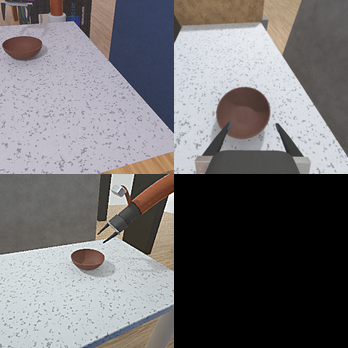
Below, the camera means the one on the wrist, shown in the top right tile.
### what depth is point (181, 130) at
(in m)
0.220 meters

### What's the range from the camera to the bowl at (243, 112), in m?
0.264 meters

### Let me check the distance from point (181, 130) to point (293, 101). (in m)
0.331 meters

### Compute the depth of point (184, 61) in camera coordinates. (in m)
0.359 meters

